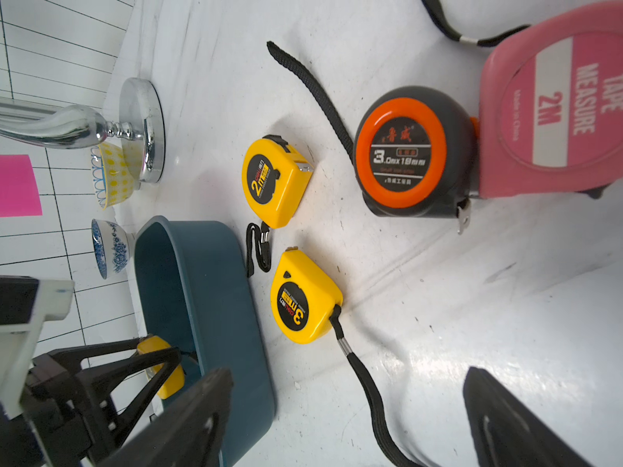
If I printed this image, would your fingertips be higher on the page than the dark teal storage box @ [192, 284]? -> no
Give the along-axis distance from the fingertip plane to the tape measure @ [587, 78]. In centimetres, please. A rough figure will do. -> 4 centimetres
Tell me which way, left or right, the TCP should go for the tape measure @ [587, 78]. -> right
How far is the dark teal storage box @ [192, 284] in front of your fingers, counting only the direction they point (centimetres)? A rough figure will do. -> 12 centimetres
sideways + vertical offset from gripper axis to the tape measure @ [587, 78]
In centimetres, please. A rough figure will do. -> 8 centimetres right, 9 centimetres up
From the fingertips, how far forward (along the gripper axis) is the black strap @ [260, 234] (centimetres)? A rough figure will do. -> 15 centimetres
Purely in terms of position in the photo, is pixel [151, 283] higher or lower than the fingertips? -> higher
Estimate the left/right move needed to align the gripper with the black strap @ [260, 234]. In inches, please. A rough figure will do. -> 3 inches left
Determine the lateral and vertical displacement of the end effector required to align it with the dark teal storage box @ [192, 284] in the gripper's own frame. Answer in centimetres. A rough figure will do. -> 14 centimetres left, 5 centimetres down
